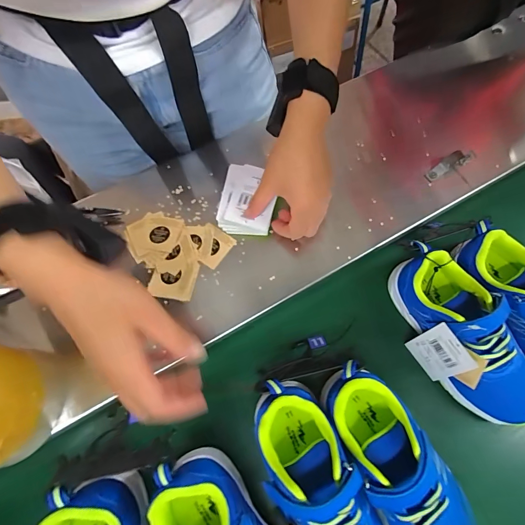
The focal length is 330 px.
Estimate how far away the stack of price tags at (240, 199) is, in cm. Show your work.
Endpoints: (245, 164), (245, 235)
True size ~ 8.5 cm
Apparent size = 235 - 164 = 71 px
Depth = focal length * true size / apparent size = 330 * 8.5 / 71 = 39.5 cm
